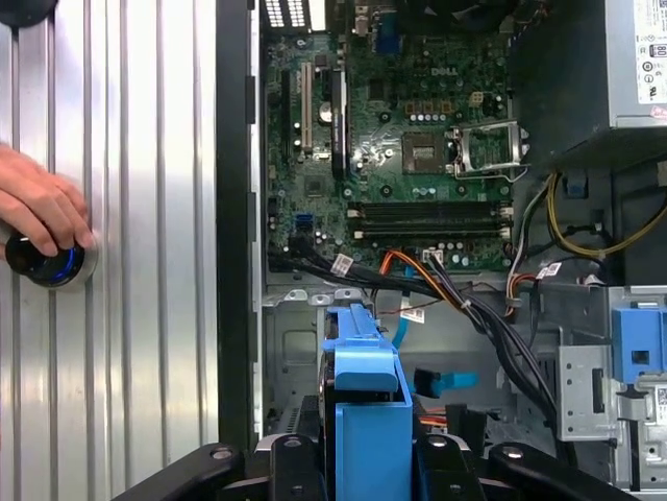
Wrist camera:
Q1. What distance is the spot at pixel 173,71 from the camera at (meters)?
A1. 0.442 m

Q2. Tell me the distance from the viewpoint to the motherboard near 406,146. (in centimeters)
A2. 41.2 cm

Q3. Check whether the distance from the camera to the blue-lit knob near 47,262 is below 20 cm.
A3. no

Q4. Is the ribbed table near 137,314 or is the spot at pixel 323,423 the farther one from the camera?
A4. the ribbed table near 137,314

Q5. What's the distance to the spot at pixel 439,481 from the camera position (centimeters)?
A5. 9.5 cm

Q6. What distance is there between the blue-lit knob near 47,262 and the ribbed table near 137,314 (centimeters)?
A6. 9.6 cm

